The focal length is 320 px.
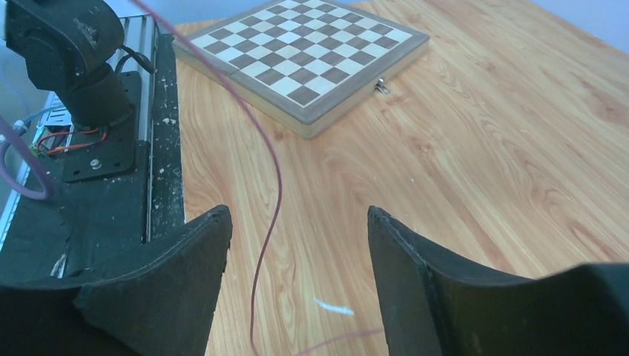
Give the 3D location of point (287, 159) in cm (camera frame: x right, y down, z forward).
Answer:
(-2.7, -1.9, 36.0)

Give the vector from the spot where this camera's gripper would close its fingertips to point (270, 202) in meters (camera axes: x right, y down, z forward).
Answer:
(-0.035, 0.008, 0.173)

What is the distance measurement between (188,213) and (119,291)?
0.265 metres

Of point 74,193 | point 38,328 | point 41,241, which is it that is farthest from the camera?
point 74,193

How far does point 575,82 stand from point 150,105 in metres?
0.614

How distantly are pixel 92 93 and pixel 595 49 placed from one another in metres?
0.740

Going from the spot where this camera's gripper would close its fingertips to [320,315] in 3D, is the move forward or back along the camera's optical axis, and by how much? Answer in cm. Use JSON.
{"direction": "forward", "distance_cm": 10.2}

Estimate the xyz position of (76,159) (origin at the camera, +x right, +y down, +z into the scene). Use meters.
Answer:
(-0.258, -0.018, 0.346)

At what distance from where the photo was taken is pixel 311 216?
31.1 cm

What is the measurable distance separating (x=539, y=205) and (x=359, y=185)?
0.183 meters

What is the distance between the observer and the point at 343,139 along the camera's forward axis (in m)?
0.382

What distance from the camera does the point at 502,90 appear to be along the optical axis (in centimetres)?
44.9

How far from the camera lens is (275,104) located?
1.271ft

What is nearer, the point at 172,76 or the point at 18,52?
the point at 18,52

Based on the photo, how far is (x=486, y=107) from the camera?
0.423 metres

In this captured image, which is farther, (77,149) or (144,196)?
(77,149)

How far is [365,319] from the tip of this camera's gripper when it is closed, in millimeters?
146

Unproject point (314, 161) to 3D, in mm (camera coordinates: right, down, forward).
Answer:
(4, -17, 358)

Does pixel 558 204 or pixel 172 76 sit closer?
pixel 558 204

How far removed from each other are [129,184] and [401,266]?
32.7 centimetres

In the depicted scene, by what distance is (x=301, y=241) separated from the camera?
0.965 ft

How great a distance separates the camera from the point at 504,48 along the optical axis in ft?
1.723

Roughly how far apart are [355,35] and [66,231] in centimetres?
45.2

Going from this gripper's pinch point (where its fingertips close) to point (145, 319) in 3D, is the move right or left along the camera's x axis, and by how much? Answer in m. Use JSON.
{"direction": "left", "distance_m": 0.032}

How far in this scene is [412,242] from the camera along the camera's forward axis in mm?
96

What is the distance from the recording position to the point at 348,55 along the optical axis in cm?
45.9

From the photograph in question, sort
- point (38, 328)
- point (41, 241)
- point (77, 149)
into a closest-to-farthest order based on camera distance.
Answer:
point (38, 328)
point (41, 241)
point (77, 149)
